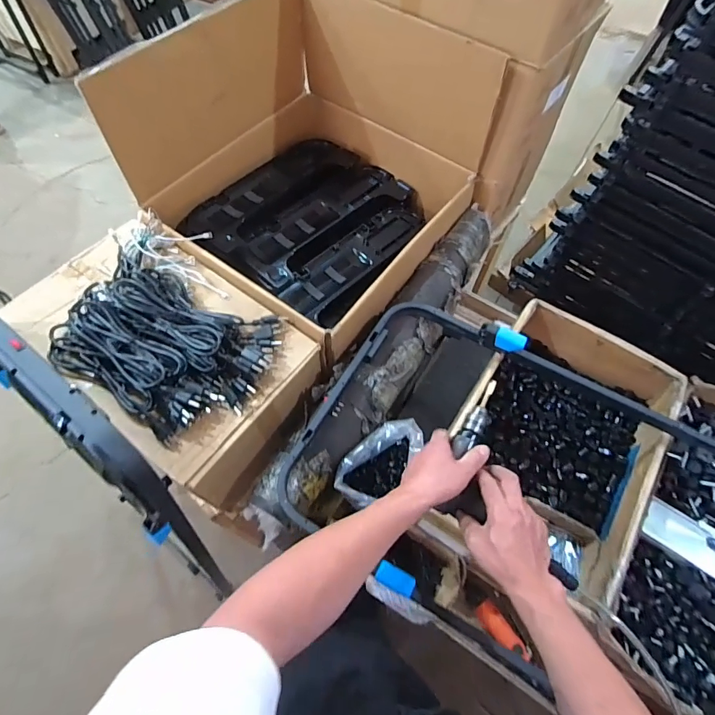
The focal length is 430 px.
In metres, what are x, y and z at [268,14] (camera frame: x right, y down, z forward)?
(-0.189, -0.731, 0.922)

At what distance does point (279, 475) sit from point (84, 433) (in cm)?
29.0

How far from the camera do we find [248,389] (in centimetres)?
76.1

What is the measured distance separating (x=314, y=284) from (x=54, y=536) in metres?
1.424

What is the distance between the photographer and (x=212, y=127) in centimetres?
96.5

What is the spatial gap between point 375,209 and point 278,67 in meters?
0.398

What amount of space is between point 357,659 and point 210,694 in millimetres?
438

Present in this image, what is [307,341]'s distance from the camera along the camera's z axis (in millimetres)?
823

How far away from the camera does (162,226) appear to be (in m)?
0.923

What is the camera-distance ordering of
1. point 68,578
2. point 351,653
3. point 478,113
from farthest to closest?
point 68,578 → point 478,113 → point 351,653

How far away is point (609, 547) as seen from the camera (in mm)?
762

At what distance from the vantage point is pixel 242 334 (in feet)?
2.676

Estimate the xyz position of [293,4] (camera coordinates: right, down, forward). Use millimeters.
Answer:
(-142, -781, 958)

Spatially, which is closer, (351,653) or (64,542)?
(351,653)

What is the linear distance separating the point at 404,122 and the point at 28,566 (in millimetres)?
1903

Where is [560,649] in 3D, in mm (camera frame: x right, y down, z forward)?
(220, 317, 469)

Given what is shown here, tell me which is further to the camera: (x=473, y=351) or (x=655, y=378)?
(x=473, y=351)

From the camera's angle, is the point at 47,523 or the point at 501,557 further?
the point at 47,523

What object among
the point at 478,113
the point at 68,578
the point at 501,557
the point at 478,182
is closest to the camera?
the point at 501,557

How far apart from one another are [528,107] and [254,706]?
106.2 centimetres

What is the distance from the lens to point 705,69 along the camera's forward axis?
1.149 metres

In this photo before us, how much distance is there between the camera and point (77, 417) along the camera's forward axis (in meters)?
0.595

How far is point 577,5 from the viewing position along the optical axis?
2.558ft
